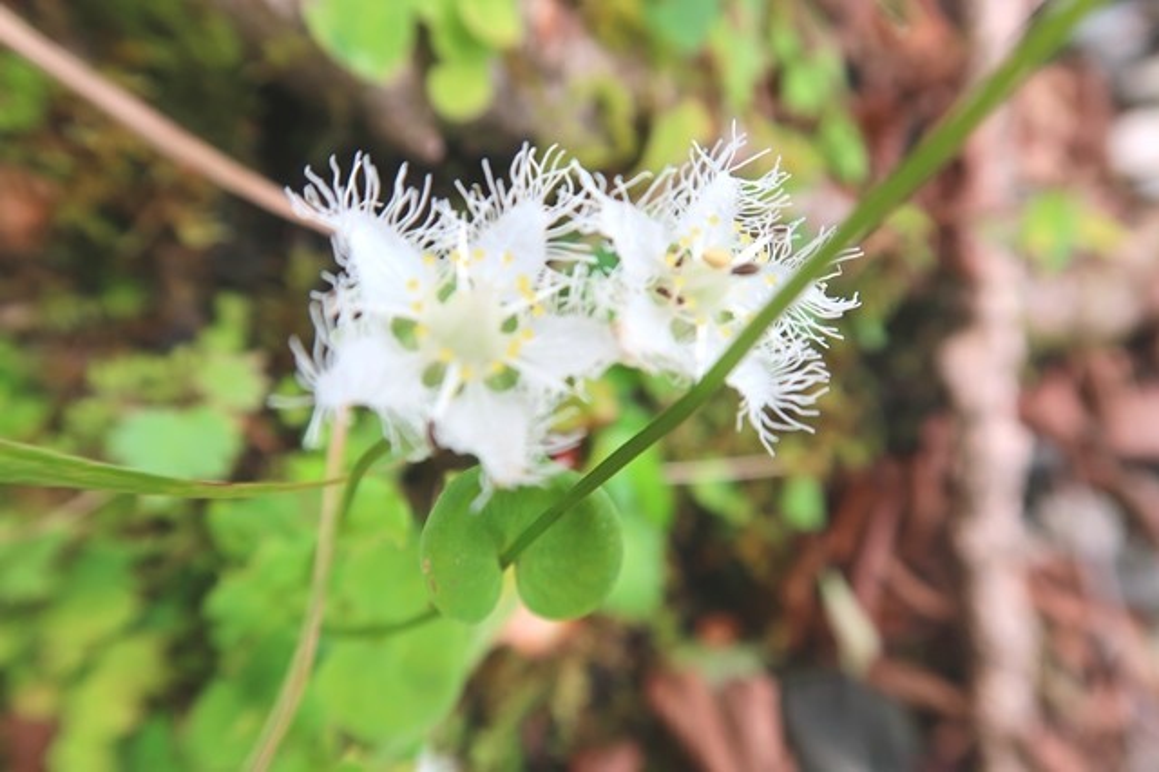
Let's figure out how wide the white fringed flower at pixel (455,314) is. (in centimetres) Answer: Somewhere near 2.5 cm.
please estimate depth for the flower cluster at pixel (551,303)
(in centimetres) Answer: Depth: 10.6 cm.
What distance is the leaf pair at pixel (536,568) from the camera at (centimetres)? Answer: Around 11.1 cm.
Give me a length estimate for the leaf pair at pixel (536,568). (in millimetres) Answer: I make the leaf pair at pixel (536,568) about 14 mm.
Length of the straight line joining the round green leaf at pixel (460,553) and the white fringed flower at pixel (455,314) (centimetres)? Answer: They're about 1.7 cm apart.
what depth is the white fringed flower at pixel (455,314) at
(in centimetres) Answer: 10.6 cm, roughly.
